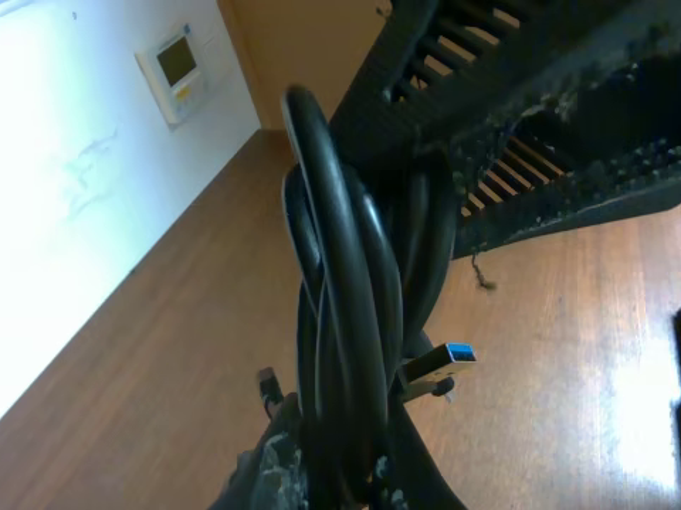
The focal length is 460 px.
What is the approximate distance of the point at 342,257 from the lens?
0.074 m

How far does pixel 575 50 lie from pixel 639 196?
6.0cm

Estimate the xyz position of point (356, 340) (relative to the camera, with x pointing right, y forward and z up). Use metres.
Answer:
(0.003, 0.075, -0.014)

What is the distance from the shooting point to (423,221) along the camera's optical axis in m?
0.083

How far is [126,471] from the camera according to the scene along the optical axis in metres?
0.494

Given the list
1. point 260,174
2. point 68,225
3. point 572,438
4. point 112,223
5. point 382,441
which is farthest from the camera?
point 260,174

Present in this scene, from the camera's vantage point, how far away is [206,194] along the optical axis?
0.863m

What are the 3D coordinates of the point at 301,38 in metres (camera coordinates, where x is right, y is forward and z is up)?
(-0.071, 0.840, 0.394)

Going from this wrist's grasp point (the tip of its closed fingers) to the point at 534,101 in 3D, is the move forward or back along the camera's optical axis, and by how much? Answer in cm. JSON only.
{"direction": "back", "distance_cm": 1.9}

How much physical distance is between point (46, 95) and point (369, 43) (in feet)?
1.638

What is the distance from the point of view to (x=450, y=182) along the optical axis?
0.084 metres

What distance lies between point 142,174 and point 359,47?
42.7cm

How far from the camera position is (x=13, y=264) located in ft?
1.871

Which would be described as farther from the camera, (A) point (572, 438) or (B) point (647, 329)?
(B) point (647, 329)

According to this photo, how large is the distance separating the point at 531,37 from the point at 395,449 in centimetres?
6.8

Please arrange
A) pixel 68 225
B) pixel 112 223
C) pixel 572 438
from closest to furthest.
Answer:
1. pixel 572 438
2. pixel 68 225
3. pixel 112 223

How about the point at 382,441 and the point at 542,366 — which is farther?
the point at 542,366

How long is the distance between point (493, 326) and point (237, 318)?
33.0 centimetres

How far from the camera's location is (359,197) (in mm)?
79

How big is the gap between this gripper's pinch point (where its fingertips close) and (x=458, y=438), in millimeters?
402

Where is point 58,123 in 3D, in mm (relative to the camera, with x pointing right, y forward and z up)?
(-365, 602, 170)

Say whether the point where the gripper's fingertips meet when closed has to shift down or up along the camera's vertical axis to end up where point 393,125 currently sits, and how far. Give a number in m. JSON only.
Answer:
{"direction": "up", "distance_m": 0.057}

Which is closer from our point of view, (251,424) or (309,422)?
(309,422)

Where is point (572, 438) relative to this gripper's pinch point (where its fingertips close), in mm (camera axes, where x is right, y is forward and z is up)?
(219, 334, -141)

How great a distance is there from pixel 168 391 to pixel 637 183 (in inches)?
21.97

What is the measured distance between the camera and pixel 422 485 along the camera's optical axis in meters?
0.060

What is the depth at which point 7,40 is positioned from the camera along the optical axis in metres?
0.536
